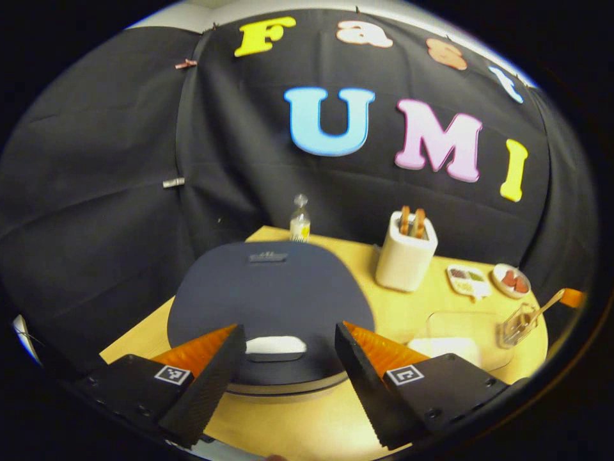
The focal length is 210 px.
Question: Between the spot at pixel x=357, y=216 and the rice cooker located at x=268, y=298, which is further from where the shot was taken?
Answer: the spot at pixel x=357, y=216

